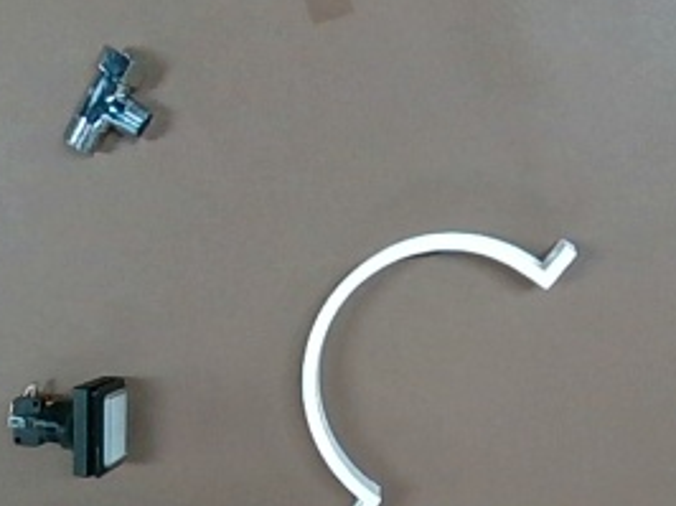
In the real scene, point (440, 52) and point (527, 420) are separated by 8.3 inches, point to point.
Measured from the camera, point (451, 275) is 21.5 inches away.
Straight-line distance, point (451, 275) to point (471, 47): 4.9 inches.
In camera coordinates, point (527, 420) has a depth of 21.6 inches.
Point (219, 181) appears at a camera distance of 21.7 inches.
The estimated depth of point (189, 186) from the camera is 21.7 inches.
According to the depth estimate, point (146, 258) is 21.9 inches from the camera.
